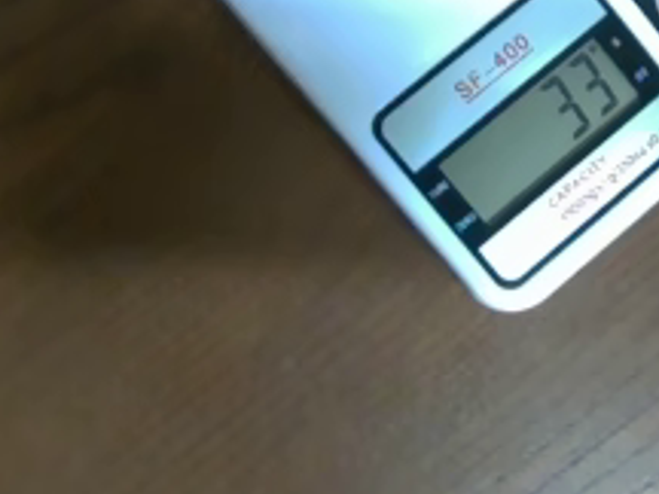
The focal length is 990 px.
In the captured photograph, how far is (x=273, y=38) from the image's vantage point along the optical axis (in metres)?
0.251

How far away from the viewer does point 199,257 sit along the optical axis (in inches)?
10.63

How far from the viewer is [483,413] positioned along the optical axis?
0.258 m

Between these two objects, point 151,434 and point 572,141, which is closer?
point 572,141

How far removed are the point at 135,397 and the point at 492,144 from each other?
0.113 m

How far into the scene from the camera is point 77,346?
0.891ft

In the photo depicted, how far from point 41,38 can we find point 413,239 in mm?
112

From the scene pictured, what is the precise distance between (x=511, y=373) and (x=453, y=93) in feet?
0.246

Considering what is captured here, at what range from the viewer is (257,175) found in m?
0.270

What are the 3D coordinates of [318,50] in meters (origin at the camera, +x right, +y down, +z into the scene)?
(-0.002, -0.049, 0.249)

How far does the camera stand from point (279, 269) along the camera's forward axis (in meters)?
0.267

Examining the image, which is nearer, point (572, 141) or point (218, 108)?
point (572, 141)

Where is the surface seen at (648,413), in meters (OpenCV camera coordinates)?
(0.085, 0.044, 0.254)

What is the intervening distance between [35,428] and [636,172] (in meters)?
0.167

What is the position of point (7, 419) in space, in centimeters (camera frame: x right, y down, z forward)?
(-8.0, 4.4, 27.2)

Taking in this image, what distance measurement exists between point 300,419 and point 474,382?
4.6 centimetres

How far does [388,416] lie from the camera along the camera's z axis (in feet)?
0.856

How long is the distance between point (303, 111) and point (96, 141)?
55 mm

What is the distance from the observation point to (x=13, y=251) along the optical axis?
10.84 inches

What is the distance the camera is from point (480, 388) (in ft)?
0.850
